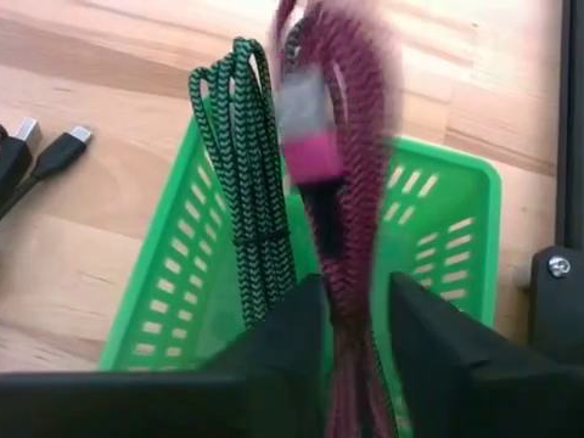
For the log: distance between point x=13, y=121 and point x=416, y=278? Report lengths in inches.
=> 8.1 inches.
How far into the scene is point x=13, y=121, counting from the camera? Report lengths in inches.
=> 7.8 inches.
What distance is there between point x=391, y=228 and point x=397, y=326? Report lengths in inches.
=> 3.8 inches.
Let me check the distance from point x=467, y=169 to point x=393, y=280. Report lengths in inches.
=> 2.7 inches.
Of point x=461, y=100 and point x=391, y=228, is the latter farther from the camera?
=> No.
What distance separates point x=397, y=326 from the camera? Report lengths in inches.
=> 3.7 inches.
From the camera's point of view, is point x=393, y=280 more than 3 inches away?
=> Yes.
